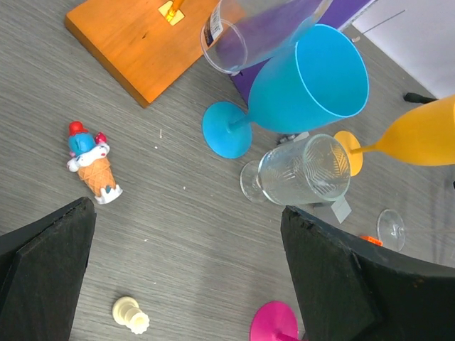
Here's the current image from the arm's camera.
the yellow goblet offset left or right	11.0 inches to the right
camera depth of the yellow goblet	13.5 inches
